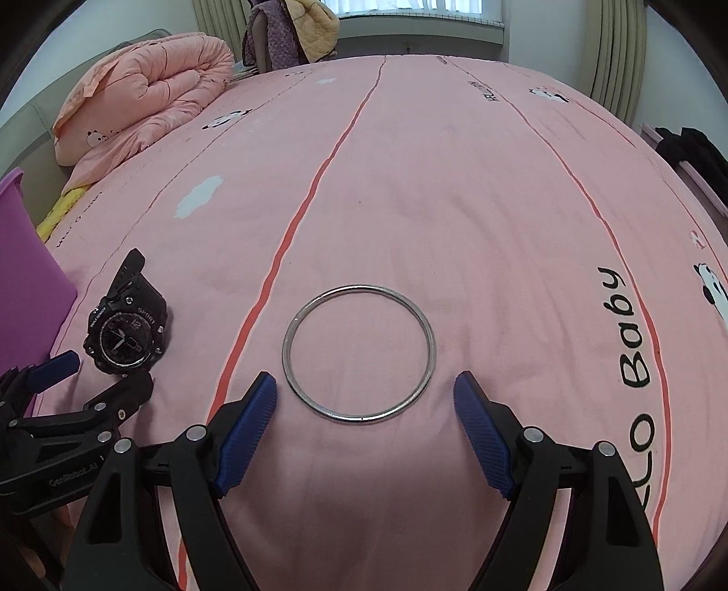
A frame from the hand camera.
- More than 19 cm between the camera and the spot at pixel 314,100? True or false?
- true
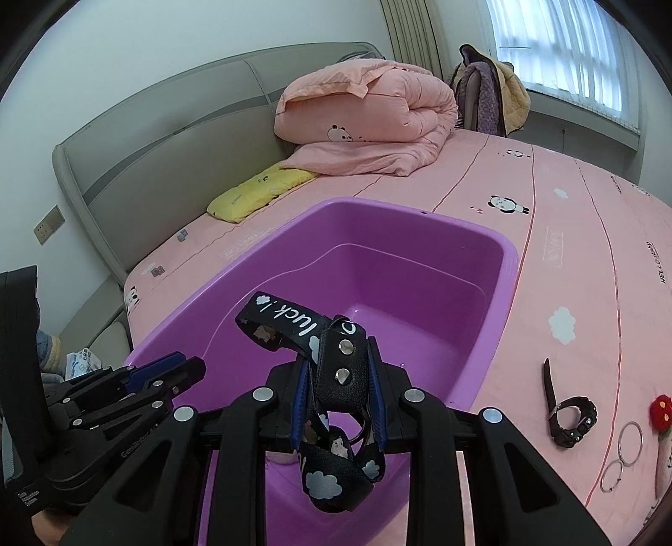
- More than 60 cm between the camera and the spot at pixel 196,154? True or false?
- true
